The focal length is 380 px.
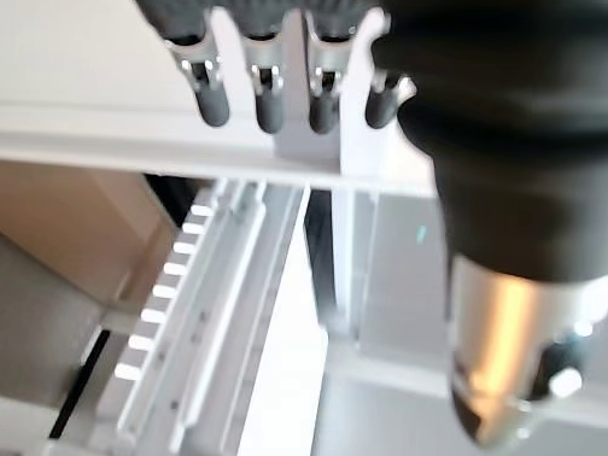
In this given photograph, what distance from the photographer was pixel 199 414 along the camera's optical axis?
0.396 m

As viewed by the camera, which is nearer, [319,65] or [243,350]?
[319,65]

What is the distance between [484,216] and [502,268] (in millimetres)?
14

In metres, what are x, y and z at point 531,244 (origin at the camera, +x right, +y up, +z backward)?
(0.041, -0.003, -0.067)

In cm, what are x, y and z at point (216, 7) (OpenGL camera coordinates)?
(-1.9, 4.7, -8.2)

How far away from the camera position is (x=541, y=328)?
0.269 feet

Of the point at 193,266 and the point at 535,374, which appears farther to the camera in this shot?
the point at 193,266

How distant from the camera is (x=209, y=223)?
1.657ft

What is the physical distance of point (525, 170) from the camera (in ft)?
0.187

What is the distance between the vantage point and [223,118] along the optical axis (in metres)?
0.167

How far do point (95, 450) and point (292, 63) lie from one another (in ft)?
1.352

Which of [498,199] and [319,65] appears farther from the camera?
[319,65]

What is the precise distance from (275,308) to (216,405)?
125 mm

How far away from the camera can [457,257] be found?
0.081 metres

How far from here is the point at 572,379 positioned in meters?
0.095

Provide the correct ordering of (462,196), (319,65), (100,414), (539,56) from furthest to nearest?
(100,414) > (319,65) > (462,196) > (539,56)

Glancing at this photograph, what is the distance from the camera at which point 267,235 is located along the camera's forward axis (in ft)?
1.656

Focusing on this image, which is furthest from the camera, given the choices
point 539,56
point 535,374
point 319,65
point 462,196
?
point 319,65

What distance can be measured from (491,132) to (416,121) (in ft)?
0.042

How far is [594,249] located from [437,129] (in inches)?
1.37

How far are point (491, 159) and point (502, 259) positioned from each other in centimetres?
2.4

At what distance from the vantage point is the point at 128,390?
402 mm

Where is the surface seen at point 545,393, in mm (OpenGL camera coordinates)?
(63, -44, -97)
